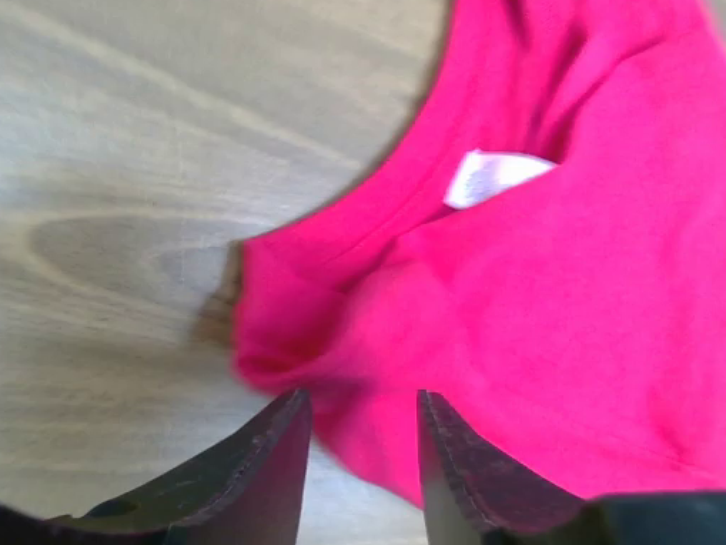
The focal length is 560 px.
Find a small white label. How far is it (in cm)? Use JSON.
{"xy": [487, 174], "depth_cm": 21.3}
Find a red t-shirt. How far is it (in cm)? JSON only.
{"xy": [624, 317], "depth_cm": 27.5}
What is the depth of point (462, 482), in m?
0.085
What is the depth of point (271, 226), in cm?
18.3
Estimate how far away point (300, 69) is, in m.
0.180
